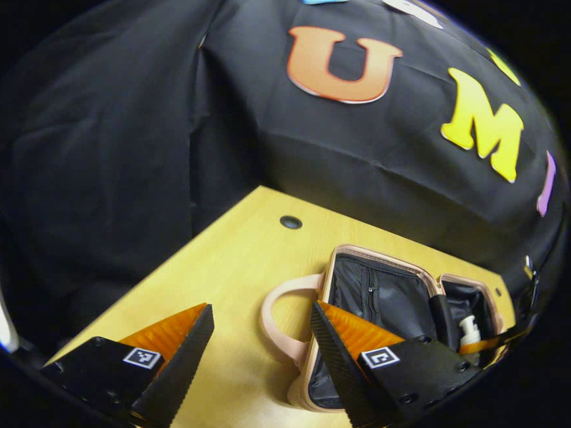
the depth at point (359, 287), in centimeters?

Its depth is about 27.0 centimeters.

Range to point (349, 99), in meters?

Somewhere near 0.404 meters.

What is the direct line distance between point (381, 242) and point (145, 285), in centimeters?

About 50.2 centimeters.

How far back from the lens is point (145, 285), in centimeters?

21.3 centimeters or so.

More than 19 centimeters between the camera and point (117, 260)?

Yes

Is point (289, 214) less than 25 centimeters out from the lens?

No

